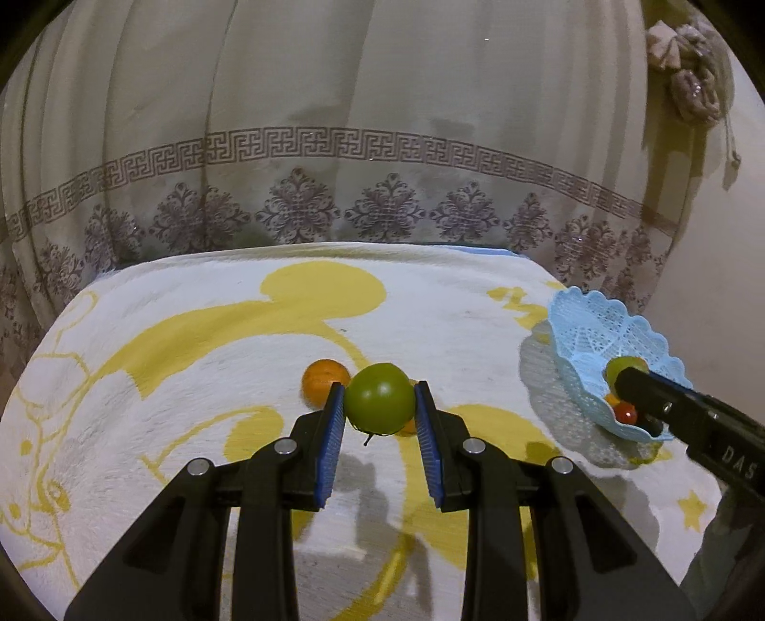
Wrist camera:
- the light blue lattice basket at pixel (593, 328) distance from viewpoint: 11.8 in.
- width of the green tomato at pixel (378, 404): 1.2 in.
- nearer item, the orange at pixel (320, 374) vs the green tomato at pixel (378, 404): The green tomato.
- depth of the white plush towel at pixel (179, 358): 9.0 in.
